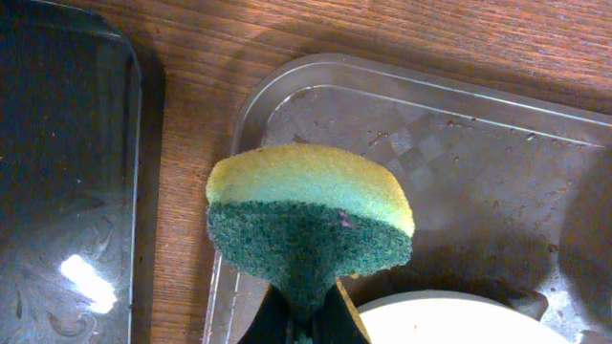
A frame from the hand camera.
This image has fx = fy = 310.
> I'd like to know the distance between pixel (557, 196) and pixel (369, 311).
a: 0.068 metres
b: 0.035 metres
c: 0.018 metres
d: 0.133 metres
d
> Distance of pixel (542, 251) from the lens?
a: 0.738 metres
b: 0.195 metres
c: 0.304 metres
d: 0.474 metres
b
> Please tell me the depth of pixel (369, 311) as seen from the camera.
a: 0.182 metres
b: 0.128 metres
a
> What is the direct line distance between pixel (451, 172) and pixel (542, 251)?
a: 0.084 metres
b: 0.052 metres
a
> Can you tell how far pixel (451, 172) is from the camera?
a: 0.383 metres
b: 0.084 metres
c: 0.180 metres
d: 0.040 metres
c
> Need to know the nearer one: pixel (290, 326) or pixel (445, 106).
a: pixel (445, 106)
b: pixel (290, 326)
b
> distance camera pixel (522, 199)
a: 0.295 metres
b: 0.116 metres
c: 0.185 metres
c
